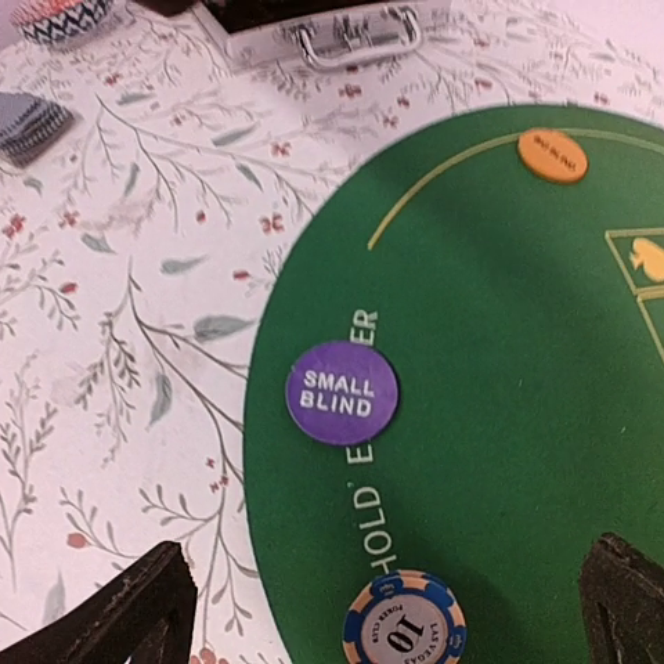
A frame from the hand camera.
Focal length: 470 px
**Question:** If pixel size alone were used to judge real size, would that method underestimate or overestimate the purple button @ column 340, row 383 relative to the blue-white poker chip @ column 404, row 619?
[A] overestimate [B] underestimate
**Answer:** [B]

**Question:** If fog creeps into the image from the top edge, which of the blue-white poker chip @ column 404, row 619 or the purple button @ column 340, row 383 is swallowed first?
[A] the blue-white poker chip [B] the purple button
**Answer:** [B]

